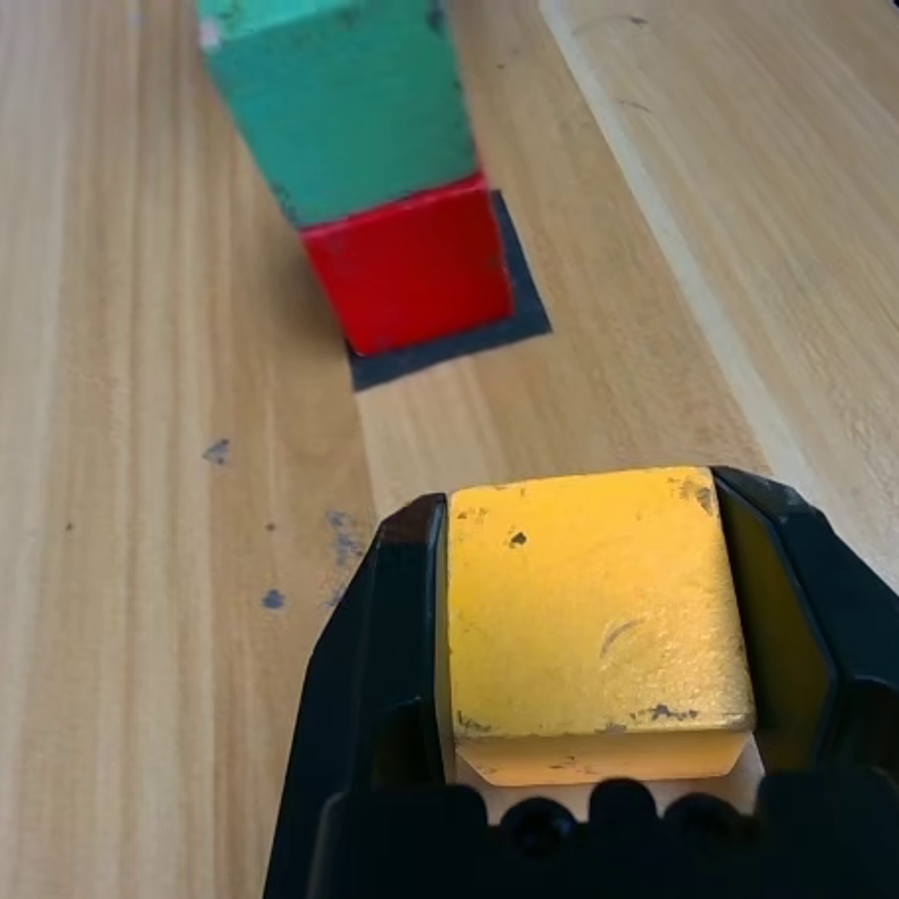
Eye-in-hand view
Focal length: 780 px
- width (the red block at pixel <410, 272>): 4.0cm.
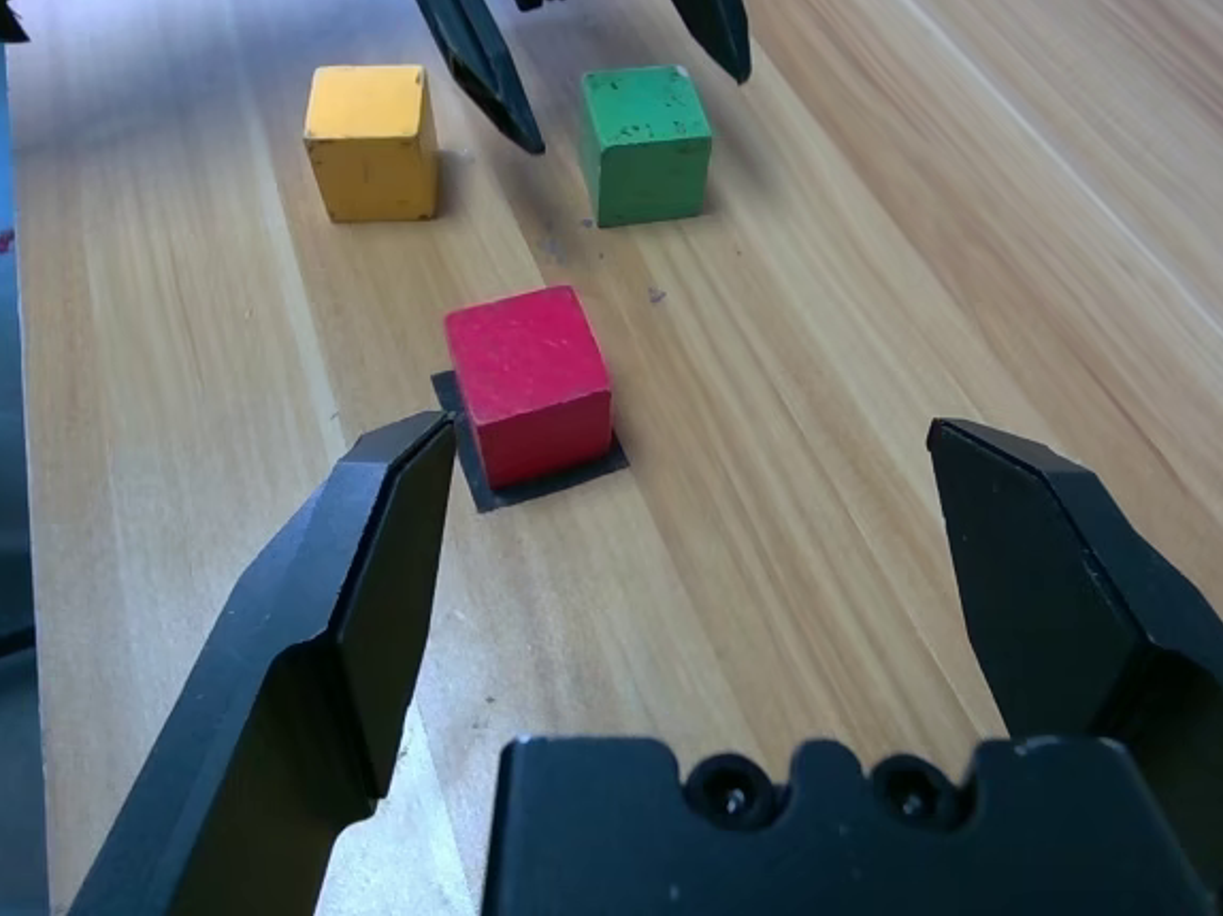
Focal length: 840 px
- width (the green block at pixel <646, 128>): 5.0cm.
